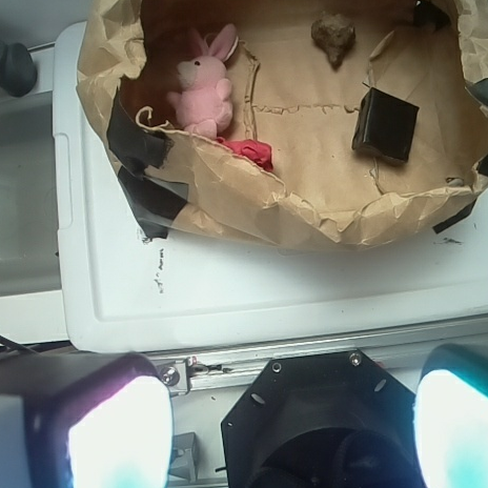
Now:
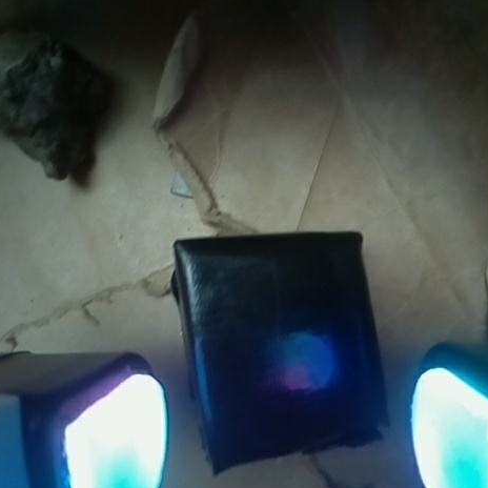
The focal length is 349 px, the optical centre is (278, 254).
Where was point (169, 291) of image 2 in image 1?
[351, 112]
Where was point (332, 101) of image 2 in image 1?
[426, 72]
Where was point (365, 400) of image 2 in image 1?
[403, 146]
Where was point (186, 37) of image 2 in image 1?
[389, 36]
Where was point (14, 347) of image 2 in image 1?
[297, 109]
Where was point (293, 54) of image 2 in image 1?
[419, 52]
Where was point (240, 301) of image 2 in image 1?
[381, 107]
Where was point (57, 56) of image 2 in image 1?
[352, 28]
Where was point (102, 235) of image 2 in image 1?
[336, 87]
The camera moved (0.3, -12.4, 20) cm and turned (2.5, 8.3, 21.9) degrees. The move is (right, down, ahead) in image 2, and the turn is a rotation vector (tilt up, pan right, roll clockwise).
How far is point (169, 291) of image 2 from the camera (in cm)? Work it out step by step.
Same point in image 1: (351, 112)
Lens distortion: small
With the camera's turn undone = (351, 112) rotated by (-2.5, -8.3, -21.9) degrees = (246, 123)
Parallax in y = 123 - 291 = -168 px
Pixels from centre = 123 - 254 = -131 px
Depth = (focal length · move down - pixels from centre · move ahead) / parallax = (349 · (-12.4) - (-131) · 20) / (-168) = (-4327.6 - (-2620)) / (-168) = -1707.6 / (-168) = 10.2 cm
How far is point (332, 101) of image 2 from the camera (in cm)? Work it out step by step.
Same point in image 1: (426, 72)
Lens distortion: too large to triangulate
Estimated depth ≈ 10.5 cm
